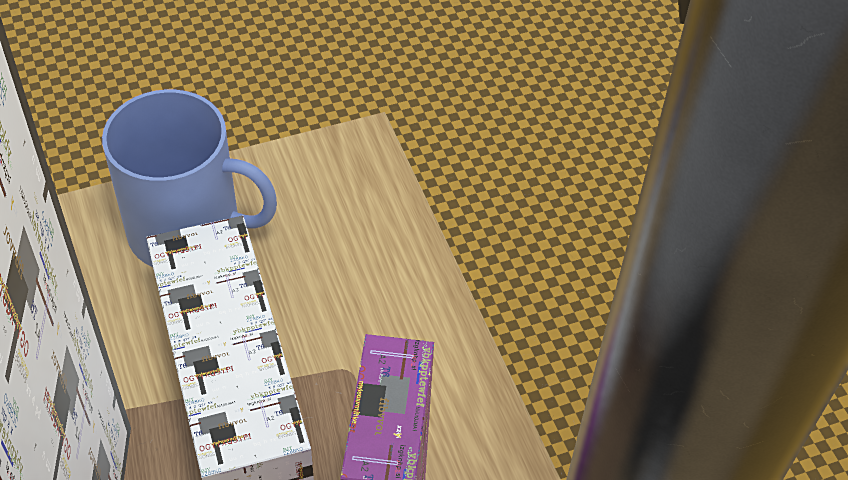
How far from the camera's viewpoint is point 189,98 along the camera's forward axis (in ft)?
3.042

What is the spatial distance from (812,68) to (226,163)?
26.99 inches

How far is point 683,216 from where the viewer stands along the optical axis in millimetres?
320

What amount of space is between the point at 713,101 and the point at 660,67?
217.0 cm

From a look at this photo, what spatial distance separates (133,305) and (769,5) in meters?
0.750

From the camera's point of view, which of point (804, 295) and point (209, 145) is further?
point (209, 145)

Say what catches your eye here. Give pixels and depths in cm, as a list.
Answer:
- mug (173,149): 97.5 cm

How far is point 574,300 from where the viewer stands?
2.074 metres

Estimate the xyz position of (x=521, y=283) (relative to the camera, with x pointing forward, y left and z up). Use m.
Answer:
(2.091, -0.160, -0.071)

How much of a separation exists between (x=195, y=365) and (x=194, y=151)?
20.9 centimetres

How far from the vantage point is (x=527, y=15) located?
247.8 centimetres

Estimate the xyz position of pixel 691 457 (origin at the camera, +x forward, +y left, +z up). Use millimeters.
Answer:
(397, -83, -68)

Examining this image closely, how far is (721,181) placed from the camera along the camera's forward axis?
0.976 feet

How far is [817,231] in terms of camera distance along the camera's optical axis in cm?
29.5

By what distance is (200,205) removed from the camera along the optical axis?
910 millimetres

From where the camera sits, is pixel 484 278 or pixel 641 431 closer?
pixel 641 431

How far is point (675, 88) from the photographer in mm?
309

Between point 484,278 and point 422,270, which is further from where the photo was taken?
point 484,278
